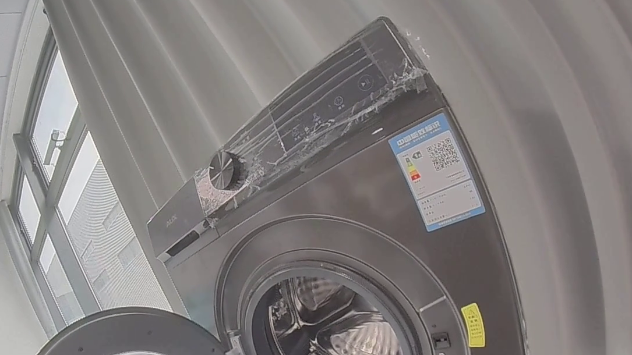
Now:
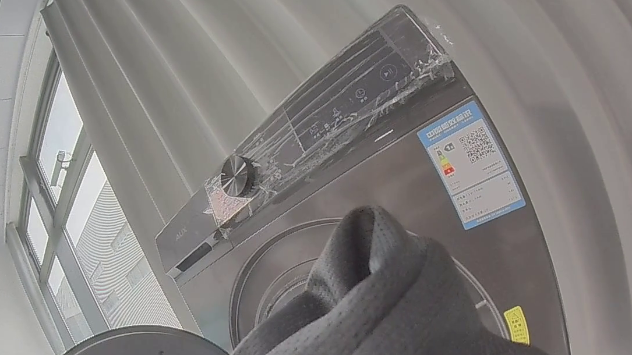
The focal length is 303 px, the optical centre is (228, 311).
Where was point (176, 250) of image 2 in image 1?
[166, 235]
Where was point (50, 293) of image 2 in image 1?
[41, 272]
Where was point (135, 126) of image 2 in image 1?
[130, 109]
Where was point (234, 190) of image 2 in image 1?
[220, 183]
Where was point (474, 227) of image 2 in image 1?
[436, 229]
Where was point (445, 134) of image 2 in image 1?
[414, 143]
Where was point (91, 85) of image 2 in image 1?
[87, 66]
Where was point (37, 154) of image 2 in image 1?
[31, 132]
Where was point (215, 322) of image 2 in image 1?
[201, 305]
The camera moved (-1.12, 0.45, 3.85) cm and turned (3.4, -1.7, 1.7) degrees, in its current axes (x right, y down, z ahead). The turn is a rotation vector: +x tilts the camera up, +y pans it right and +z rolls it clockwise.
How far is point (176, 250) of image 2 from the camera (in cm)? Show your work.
Same point in image 1: (166, 235)
Lens distortion: small
With the camera's turn undone = (166, 235) rotated by (-3.4, 1.7, -1.7) degrees = (174, 256)
Parallax in y = 256 − 250 = 6 px, too small to triangulate
Depth ≈ 58.0 cm
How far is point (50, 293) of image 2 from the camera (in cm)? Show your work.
Same point in image 1: (41, 272)
Lens distortion: too large to triangulate
Depth ≈ 355.4 cm
